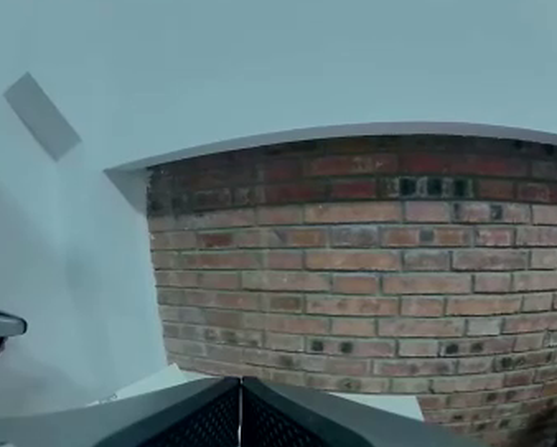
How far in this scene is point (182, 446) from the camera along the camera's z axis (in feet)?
0.18

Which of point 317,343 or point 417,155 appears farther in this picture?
point 317,343

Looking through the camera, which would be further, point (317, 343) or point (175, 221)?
point (175, 221)

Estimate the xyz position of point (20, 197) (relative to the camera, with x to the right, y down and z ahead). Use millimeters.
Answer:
(-638, -92, 435)

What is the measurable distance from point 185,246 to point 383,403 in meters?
0.71

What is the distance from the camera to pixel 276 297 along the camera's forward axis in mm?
639

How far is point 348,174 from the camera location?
597mm

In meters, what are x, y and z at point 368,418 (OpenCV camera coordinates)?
(0.032, 0.062, 0.065)

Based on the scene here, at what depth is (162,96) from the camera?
518 millimetres

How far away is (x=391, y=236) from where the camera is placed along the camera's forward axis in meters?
0.58

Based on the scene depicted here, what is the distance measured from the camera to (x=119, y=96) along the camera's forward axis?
0.54 meters

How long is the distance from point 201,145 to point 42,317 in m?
0.61

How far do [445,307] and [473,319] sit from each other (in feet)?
0.30

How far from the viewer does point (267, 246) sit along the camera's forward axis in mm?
641

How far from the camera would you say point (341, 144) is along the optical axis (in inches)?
23.52

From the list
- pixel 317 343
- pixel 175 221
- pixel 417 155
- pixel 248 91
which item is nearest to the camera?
pixel 248 91

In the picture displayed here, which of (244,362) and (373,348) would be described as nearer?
(373,348)

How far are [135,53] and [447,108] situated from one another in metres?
0.71

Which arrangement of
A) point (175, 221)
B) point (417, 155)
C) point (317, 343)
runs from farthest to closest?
point (175, 221), point (317, 343), point (417, 155)

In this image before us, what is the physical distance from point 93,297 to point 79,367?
0.21 metres

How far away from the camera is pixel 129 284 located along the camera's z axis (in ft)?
2.08

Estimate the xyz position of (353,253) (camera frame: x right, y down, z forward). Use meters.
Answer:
(0.184, 0.070, 0.600)

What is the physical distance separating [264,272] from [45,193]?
2.107 feet
